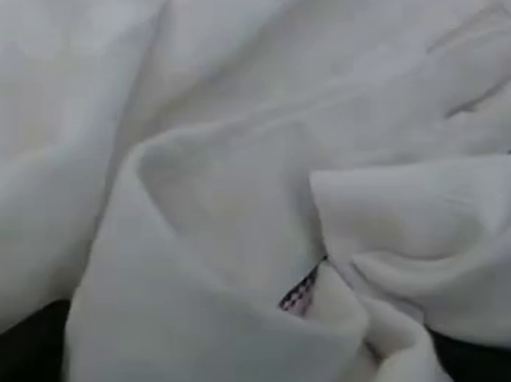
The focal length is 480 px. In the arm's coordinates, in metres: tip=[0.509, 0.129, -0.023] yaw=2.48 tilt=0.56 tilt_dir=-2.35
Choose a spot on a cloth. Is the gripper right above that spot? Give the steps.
Cloth: at (203, 320)
Going straight down, the gripper lands at: (236, 330)
Offset right in the image: about -0.011 m
Offset up in the image: about 0.001 m
Image right, in the arm's axes = (cos(yaw), sin(yaw)) = (cos(2.48), sin(2.48)) = (-0.789, 0.614)
Image up, in the arm's axes = (-sin(yaw), cos(yaw)) = (-0.614, -0.789)
Move = offset right * image right + offset up * image up = -0.011 * (-0.789, 0.614) + 0.001 * (-0.614, -0.789) = (0.008, -0.008) m
Goal = tip + move = (0.509, 0.129) + (0.008, -0.008) = (0.517, 0.121) m
Length of the move = sqrt(0.008^2 + (-0.008)^2) = 0.011 m
Lined up (within 0.02 m)? 0.011 < 0.02, so yes
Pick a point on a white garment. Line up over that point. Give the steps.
White garment: at (307, 296)
Going straight down, the gripper lands at: (236, 330)
Offset right in the image: about 0.011 m
Offset up in the image: about 0.006 m
Image right, in the arm's axes = (cos(yaw), sin(yaw)) = (cos(2.48), sin(2.48)) = (-0.789, 0.614)
Image up, in the arm's axes = (-sin(yaw), cos(yaw)) = (-0.614, -0.789)
Move = offset right * image right + offset up * image up = 0.011 * (-0.789, 0.614) + 0.006 * (-0.614, -0.789) = (-0.012, 0.002) m
Goal = tip + move = (0.509, 0.129) + (-0.012, 0.002) = (0.497, 0.131) m
Length of the move = sqrt((-0.012)^2 + 0.002^2) = 0.012 m
Already lined up (within 0.02 m)? 0.012 < 0.02, so yes
